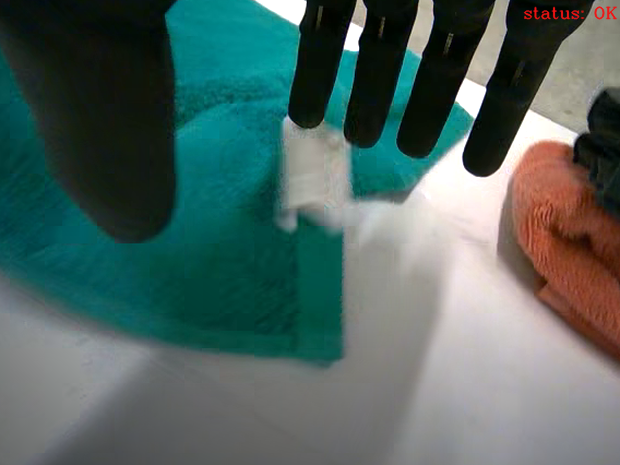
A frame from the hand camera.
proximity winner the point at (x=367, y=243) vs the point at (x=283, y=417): The point at (x=283, y=417).
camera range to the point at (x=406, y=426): 142 mm.
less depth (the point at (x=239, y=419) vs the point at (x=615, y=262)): The point at (x=239, y=419).
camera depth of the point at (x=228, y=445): 121 mm.
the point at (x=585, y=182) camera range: 201 mm.
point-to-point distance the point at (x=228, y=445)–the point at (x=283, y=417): 18 mm.
